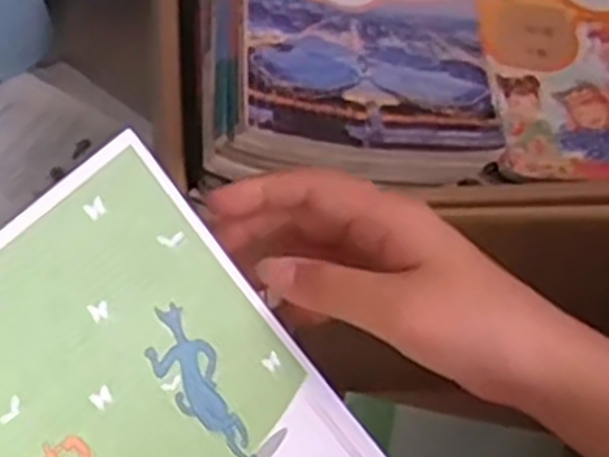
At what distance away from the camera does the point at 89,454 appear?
0.29m

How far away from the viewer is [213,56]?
693mm

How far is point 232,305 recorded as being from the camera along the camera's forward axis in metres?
0.33

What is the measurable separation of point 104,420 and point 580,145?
528 millimetres

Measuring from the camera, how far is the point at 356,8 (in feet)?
2.38

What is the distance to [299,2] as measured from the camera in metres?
0.70

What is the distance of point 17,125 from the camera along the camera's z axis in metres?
1.01

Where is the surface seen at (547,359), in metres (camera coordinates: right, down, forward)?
(0.084, 0.047, 0.325)

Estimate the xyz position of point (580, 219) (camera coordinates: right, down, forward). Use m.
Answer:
(0.207, -0.004, 0.720)

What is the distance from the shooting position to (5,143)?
99.4cm

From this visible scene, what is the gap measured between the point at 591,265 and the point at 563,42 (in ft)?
0.60

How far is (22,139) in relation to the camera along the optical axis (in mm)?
1000

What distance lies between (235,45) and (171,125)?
0.08m

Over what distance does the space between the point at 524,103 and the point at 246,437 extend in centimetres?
48.6

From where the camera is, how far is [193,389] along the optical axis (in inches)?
12.39

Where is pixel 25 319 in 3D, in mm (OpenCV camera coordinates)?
(-90, 30, 284)
